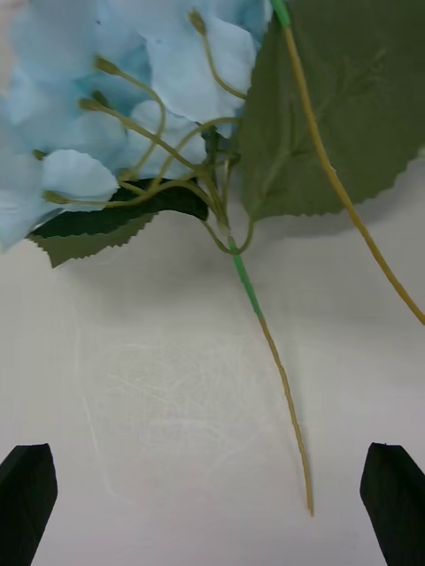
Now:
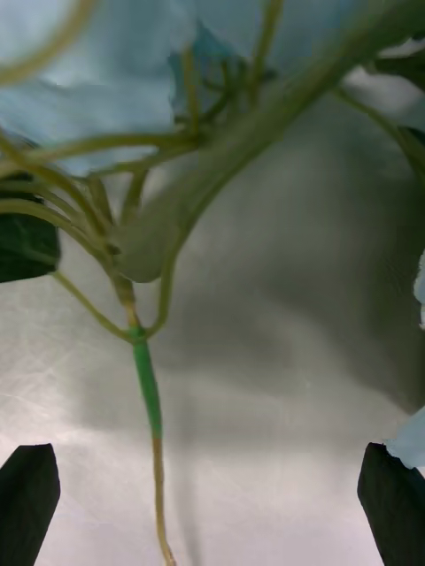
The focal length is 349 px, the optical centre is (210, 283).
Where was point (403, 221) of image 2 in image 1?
out of view
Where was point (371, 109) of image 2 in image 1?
out of view
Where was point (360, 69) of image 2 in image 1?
out of view
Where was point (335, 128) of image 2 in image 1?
out of view
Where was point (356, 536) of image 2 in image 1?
out of view
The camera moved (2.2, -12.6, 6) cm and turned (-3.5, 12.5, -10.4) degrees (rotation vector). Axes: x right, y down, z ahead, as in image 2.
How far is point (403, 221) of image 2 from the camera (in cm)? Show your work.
In image 1: out of view, so can't triangulate
Estimated depth ≈ 12.2 cm
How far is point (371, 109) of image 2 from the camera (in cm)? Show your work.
In image 1: out of view, so can't triangulate
Estimated depth ≈ 11.6 cm
